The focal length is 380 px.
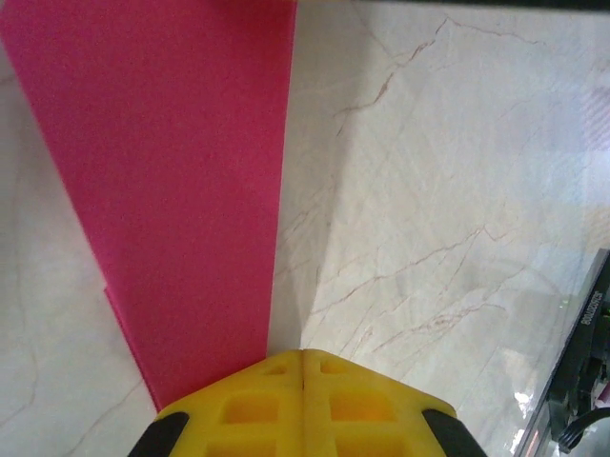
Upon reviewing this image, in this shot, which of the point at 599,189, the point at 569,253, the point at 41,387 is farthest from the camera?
the point at 599,189

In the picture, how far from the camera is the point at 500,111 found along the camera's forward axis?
0.546 ft

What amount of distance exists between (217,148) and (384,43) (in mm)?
67

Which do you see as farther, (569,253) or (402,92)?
(569,253)

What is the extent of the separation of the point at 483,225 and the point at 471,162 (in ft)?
0.10

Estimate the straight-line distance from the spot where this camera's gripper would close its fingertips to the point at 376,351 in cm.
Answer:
3.8

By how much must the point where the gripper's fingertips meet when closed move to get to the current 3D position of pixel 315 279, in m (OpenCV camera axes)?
(0.003, -0.022, 0.006)

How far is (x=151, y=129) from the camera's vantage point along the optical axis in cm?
6.2

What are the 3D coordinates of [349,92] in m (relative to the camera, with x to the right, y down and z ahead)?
(0.013, -0.037, 0.100)

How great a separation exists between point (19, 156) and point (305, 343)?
2.93 inches

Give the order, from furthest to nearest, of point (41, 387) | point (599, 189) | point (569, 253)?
1. point (599, 189)
2. point (569, 253)
3. point (41, 387)

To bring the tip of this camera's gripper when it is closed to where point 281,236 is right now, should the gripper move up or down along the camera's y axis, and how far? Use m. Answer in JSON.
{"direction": "up", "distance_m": 0.034}

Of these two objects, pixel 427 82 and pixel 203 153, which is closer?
pixel 203 153

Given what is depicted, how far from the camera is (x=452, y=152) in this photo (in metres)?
0.14

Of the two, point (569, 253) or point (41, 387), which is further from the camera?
point (569, 253)

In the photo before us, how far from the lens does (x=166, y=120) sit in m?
0.06

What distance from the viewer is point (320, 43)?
0.301ft

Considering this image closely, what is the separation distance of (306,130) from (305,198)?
0.054 ft

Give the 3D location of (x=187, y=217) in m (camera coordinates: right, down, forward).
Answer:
(-0.021, -0.002, 0.070)

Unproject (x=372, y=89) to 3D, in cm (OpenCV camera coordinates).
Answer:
(2.1, -4.0, 10.7)

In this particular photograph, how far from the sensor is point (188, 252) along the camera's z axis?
71mm

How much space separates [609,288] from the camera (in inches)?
13.27

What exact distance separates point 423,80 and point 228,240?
89mm

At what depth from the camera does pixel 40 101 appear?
0.176 ft

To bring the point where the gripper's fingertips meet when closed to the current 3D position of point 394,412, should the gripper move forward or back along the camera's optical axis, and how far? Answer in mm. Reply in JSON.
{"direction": "back", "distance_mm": 29}

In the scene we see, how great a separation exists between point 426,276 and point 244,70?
9.9 centimetres

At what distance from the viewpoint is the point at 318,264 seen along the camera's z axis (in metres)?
0.10
